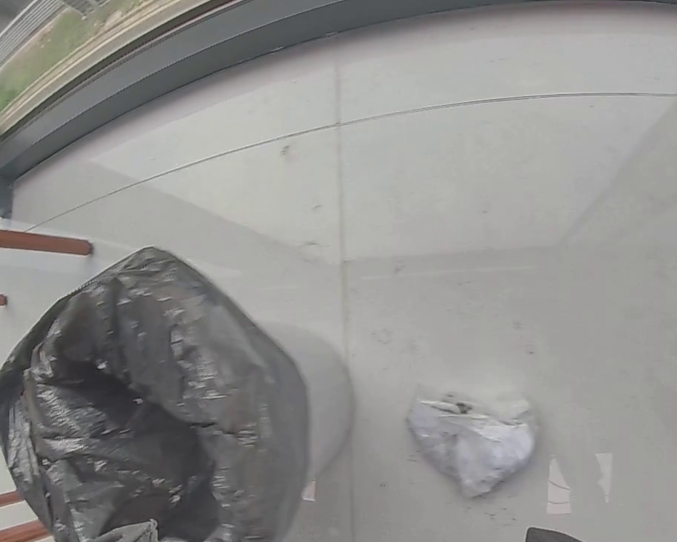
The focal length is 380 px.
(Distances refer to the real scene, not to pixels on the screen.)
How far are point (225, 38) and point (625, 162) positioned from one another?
508 millimetres

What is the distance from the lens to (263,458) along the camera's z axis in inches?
7.29

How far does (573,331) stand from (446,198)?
0.191 metres

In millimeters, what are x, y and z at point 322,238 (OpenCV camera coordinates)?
(-19, -38, 456)

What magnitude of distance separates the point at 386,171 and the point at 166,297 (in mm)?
301

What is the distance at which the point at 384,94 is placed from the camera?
0.458m

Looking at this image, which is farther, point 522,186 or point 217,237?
point 217,237

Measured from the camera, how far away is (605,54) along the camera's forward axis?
375 millimetres

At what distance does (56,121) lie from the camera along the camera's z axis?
611 mm

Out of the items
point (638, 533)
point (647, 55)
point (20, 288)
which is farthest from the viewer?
point (20, 288)

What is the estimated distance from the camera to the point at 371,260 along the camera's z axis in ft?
1.417

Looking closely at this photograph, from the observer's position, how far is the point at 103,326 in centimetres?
24.1

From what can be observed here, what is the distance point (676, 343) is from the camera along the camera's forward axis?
12.18 inches

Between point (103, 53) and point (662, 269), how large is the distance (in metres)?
0.835

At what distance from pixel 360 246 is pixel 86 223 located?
0.503 metres

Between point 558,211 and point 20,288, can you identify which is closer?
point 558,211

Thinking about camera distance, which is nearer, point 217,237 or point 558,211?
point 558,211

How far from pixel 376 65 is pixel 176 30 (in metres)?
0.315

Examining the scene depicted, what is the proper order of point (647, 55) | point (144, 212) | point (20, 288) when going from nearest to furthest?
point (647, 55) → point (144, 212) → point (20, 288)

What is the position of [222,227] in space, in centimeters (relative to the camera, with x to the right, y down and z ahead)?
(-15.3, -6.1, 50.9)

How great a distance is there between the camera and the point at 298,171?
0.481 meters

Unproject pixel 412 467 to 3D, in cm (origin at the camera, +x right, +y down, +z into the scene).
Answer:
(8.2, 21.0, 38.1)

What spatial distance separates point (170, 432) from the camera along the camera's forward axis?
11.95 inches
